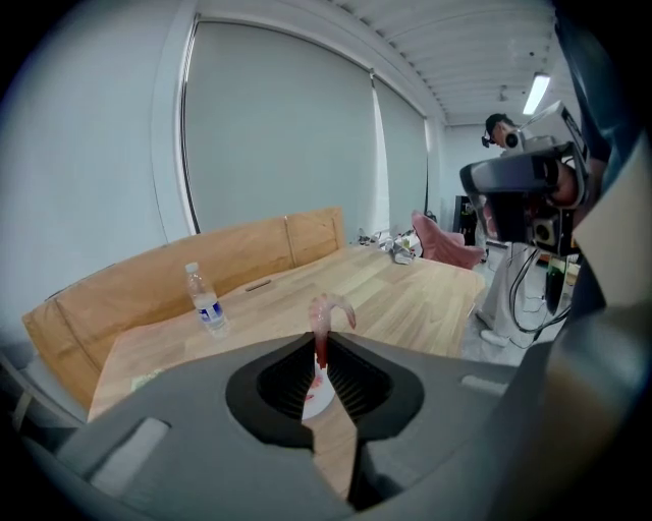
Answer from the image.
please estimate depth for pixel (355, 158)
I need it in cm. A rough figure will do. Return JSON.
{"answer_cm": 131}
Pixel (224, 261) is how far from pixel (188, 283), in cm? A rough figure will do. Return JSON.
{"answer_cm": 30}
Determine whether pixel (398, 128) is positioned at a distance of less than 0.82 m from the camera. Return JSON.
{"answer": false}
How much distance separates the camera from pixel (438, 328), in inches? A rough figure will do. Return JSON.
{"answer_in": 13}
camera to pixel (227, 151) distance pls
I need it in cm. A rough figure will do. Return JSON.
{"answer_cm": 67}
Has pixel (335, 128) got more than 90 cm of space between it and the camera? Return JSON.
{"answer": true}
